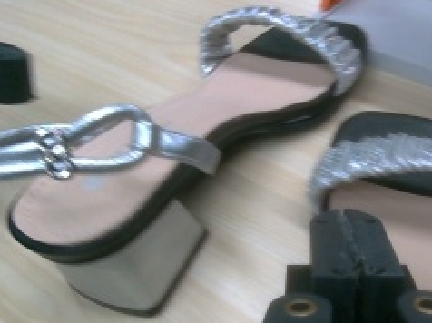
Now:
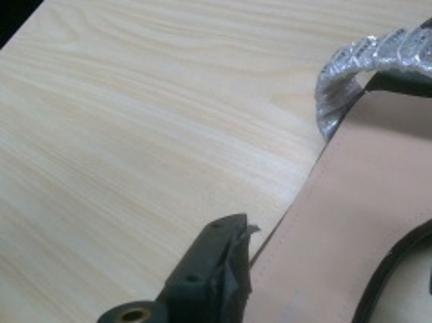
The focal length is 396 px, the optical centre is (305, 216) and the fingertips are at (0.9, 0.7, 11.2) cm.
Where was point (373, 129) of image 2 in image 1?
[239, 71]
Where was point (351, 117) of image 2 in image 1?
[225, 64]
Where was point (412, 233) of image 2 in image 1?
[254, 115]
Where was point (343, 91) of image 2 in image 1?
[221, 44]
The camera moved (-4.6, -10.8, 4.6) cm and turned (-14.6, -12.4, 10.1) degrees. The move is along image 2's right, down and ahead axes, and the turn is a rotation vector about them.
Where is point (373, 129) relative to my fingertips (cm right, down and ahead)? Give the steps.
Same point in image 1: (239, 71)
Lens distortion: small
Corrected for the turn = (239, 71) rotated by (14.6, 12.4, -10.1) degrees = (286, -45)
Parallax in y = -45 - 129 = -174 px
Pixels from centre = -45 - 216 = -261 px
Depth = (focal length * move down - pixels from centre * move ahead) / parallax = (396 * (-10.8) - (-261) * 4.6) / (-174) = (-4276.8 - (-1200.6)) / (-174) = -3076.2 / (-174) = 17.7 cm
Right of the camera = (x - centre x) * depth / focal length = (373 - 305) * 17.7 / 396 = 3.0 cm
Down from the camera = (y - centre y) * depth / focal length = (129 - 216) * 17.7 / 396 = -3.9 cm
Offset = (right, down, depth) - fingertips = (3.0, -3.9, 17.7) - (0.9, 0.7, 11.2) = (2.1, -4.6, 6.5) cm
Between the fingers? no
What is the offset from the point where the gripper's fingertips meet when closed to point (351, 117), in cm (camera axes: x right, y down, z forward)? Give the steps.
Same point in image 1: (225, 64)
Lens distortion: small
Corrected for the turn = (225, 64) rotated by (14.6, 12.4, -10.1) degrees = (269, -49)
Parallax in y = -49 - 117 = -166 px
Pixels from centre = -49 - 216 = -265 px
Depth = (focal length * move down - pixels from centre * move ahead) / parallax = (396 * (-10.8) - (-265) * 4.6) / (-166) = (-4276.8 - (-1219)) / (-166) = -3057.8 / (-166) = 18.4 cm
Right of the camera = (x - centre x) * depth / focal length = (351 - 305) * 18.4 / 396 = 2.1 cm
Down from the camera = (y - centre y) * depth / focal length = (117 - 216) * 18.4 / 396 = -4.6 cm
Offset = (right, down, depth) - fingertips = (2.1, -4.6, 18.4) - (0.9, 0.7, 11.2) = (1.2, -5.3, 7.2) cm
Between the fingers? no
